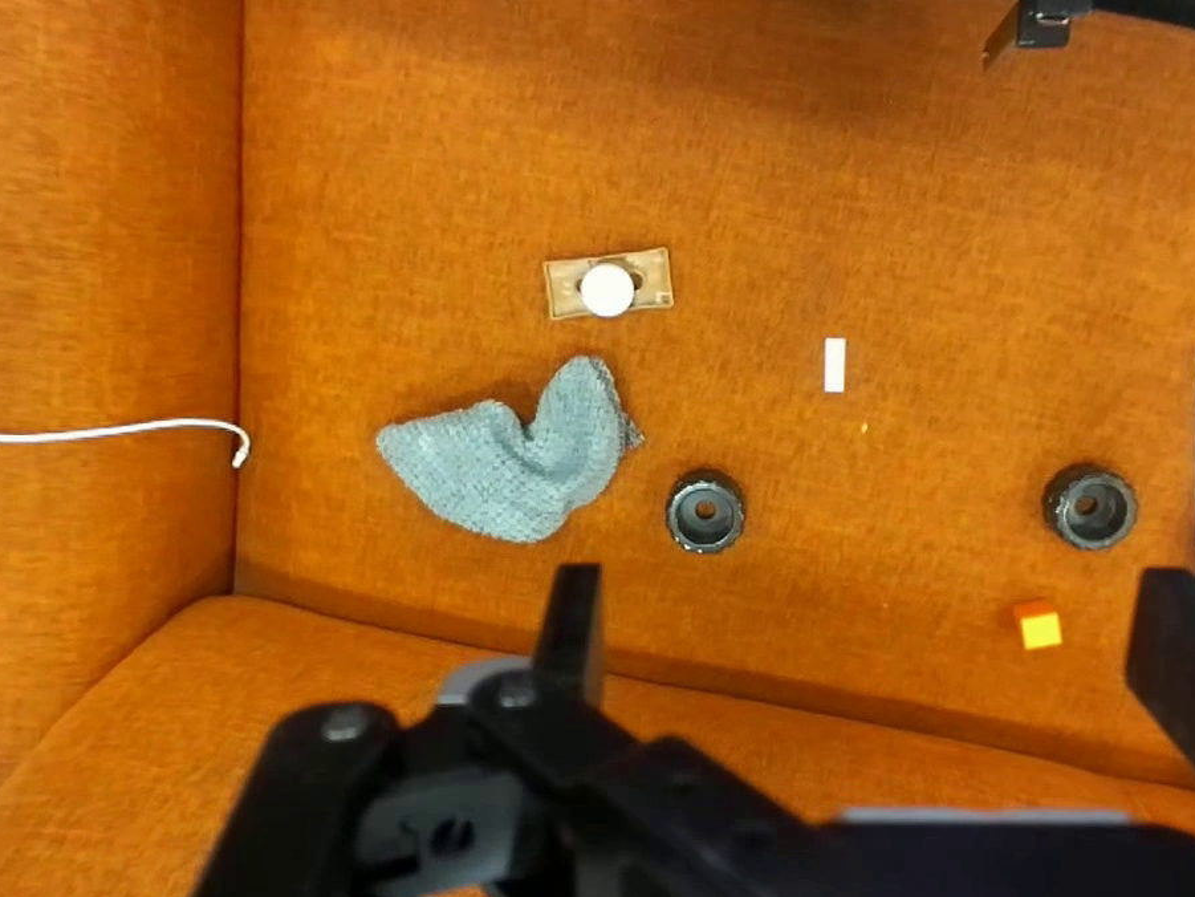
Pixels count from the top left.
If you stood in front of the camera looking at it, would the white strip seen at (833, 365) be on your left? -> yes
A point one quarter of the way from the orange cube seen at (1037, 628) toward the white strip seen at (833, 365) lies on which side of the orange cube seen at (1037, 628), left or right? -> left
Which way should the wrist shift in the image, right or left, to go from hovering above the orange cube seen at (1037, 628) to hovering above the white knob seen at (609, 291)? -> left
